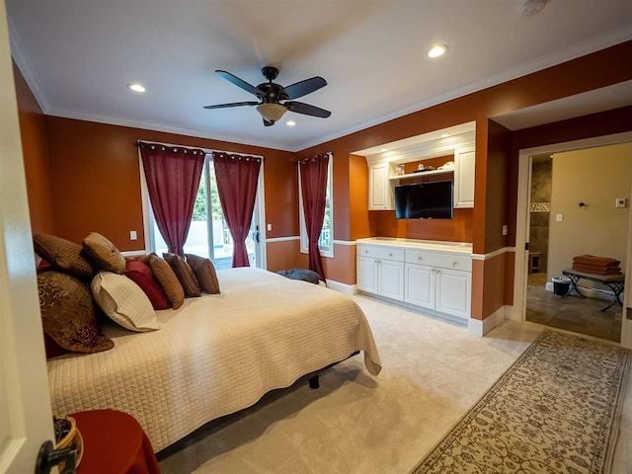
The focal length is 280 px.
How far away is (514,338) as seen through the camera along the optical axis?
9.82 ft

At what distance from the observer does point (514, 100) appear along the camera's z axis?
2666mm

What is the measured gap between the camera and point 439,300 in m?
3.48

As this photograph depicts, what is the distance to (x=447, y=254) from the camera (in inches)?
132

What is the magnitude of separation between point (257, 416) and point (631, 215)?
3.72 meters

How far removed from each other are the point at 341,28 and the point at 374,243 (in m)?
2.84

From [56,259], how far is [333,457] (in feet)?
6.03

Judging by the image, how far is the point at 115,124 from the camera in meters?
3.66

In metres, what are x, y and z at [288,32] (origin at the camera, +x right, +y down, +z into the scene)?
(-0.19, -1.47, 2.01)

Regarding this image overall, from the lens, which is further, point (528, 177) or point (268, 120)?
point (528, 177)

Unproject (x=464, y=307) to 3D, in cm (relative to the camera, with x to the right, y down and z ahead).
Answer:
(171, 81, 324)

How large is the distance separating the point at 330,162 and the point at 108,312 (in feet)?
12.5

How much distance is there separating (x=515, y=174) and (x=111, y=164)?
201 inches

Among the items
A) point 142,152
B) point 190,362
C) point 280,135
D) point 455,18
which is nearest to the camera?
point 190,362

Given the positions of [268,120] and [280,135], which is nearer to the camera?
[268,120]

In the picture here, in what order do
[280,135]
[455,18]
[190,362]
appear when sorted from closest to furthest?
[190,362]
[455,18]
[280,135]

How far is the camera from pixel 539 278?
5.31 metres

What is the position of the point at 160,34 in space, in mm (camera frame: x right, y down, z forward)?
(-1106, -1444, 1996)

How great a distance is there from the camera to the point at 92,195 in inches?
140

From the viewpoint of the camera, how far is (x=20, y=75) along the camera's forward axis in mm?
2326

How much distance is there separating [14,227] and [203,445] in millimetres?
1705

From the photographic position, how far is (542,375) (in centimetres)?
231

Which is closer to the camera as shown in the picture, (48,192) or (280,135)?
(48,192)
